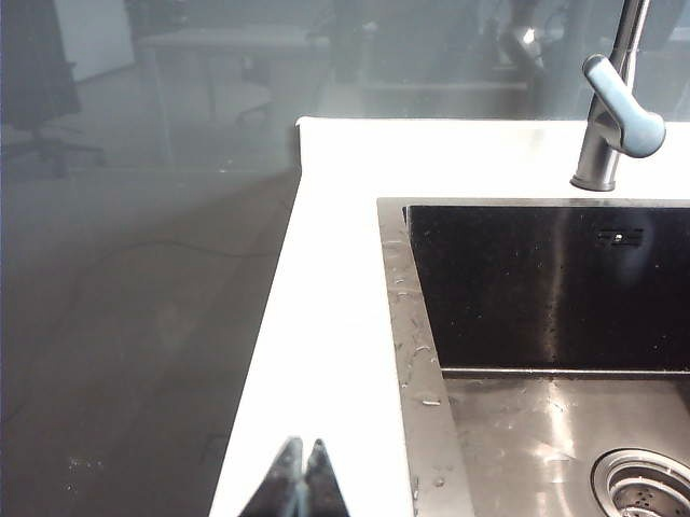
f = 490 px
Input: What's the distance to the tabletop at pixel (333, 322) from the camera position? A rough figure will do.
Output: 12 inches
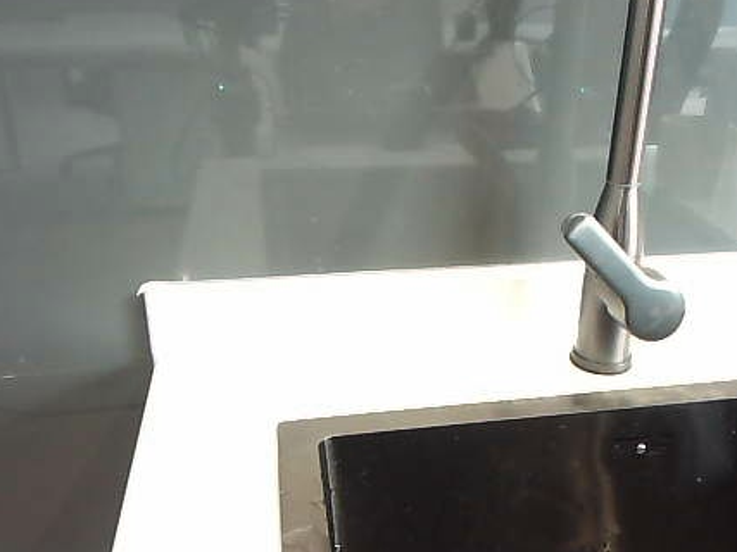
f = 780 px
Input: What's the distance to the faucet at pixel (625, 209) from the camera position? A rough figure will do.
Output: 21 inches
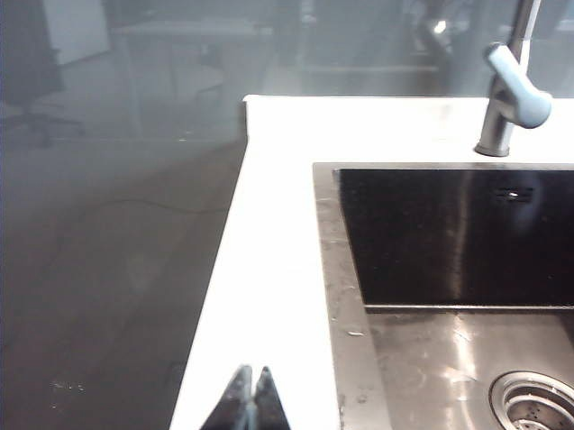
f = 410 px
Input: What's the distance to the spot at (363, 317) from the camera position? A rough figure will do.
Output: 10 inches
